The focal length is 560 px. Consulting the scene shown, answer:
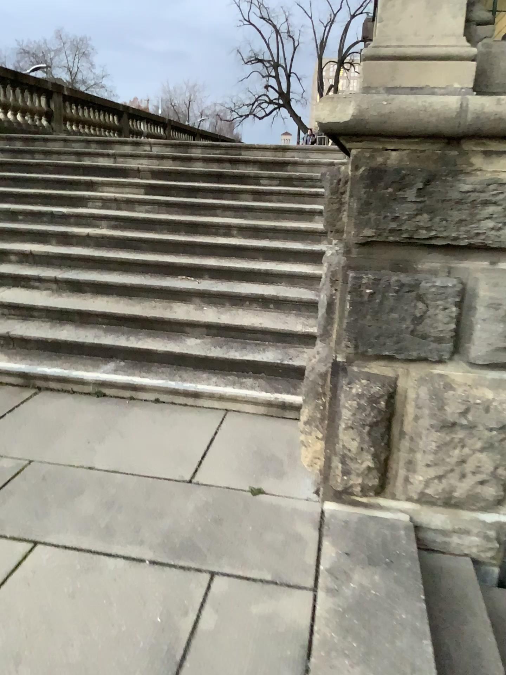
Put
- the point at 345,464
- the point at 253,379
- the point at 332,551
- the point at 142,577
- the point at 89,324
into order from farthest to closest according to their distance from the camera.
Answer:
the point at 89,324 > the point at 253,379 > the point at 345,464 > the point at 332,551 > the point at 142,577

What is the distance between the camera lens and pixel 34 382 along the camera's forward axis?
387 cm

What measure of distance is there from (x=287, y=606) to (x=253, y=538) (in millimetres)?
407

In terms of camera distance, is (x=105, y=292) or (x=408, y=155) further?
(x=105, y=292)

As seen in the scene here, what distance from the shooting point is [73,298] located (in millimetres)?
4496

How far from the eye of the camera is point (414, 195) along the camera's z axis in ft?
7.10

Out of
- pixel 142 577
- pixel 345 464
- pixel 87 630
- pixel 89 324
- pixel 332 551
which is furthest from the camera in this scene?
pixel 89 324

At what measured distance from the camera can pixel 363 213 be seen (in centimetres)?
223

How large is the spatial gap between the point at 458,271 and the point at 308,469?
1309 millimetres

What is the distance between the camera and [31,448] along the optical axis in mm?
3035

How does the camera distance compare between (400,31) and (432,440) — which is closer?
(400,31)

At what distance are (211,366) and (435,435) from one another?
1927 millimetres

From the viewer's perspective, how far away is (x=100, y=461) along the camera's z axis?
2.94 m

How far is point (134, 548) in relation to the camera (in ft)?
7.45

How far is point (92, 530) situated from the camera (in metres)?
2.37

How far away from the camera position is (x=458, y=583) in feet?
7.73

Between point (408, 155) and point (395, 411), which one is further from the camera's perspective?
point (395, 411)

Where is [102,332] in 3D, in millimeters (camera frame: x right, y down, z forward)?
(-1135, 16, 4254)

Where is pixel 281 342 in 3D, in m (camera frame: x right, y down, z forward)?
(0.22, 0.09, 4.11)

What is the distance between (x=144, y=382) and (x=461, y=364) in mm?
2166

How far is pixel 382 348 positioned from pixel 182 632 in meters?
1.30

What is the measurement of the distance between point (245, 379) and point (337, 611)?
1982mm

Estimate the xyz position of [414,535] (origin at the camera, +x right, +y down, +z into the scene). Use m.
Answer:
(0.73, 0.93, 2.54)
